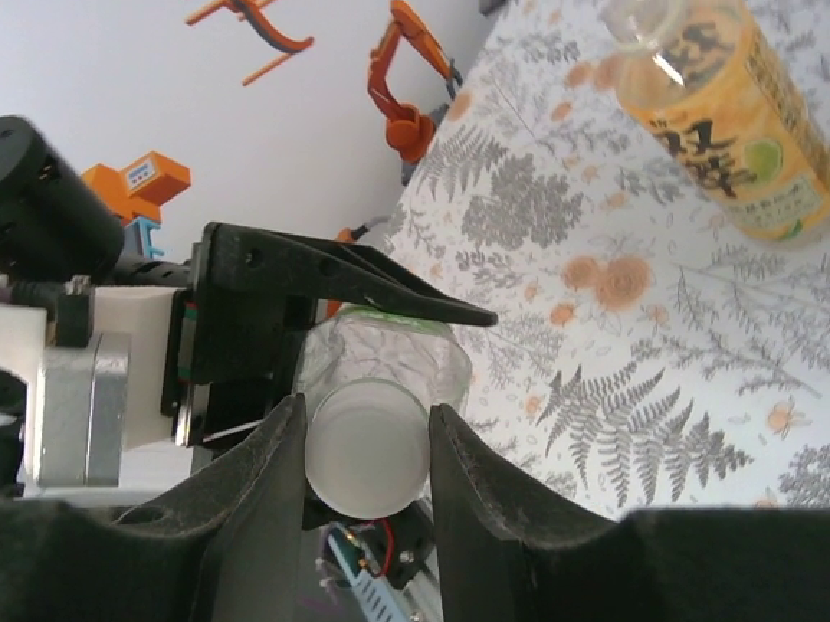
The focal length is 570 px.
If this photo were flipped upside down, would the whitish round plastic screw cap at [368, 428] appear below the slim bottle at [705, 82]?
no
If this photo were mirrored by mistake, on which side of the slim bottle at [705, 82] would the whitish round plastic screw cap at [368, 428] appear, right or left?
right
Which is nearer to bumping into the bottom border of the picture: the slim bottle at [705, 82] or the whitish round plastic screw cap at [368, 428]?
the whitish round plastic screw cap
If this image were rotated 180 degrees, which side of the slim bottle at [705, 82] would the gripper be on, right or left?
right
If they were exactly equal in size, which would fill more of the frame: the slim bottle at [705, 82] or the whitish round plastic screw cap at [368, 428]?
the whitish round plastic screw cap
